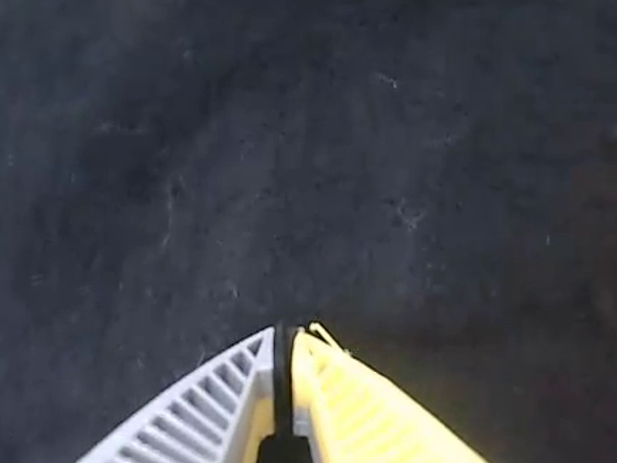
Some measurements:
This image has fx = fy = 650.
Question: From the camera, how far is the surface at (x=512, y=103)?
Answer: 13.7 centimetres

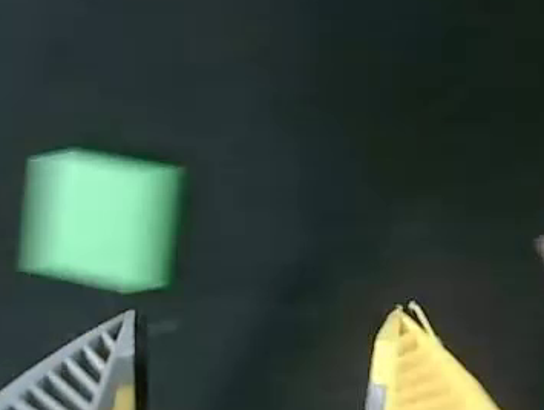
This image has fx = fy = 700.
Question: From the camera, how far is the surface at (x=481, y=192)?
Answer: 18.2 centimetres

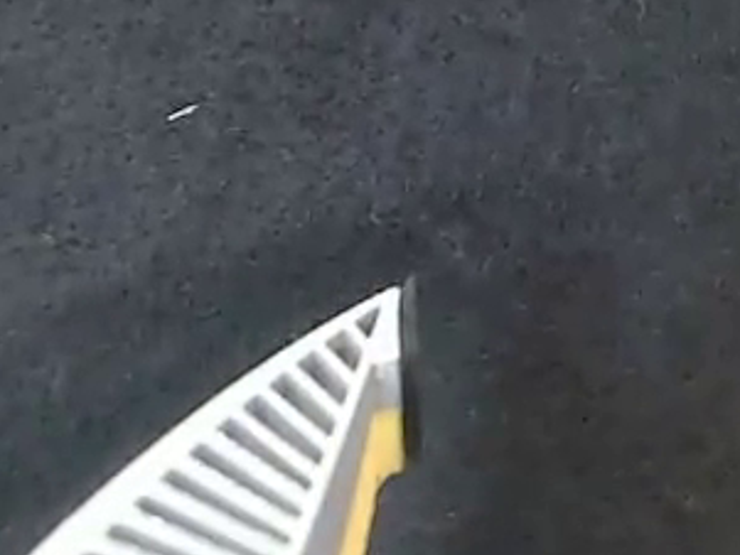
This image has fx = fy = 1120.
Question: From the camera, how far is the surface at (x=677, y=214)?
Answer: 16.9 centimetres

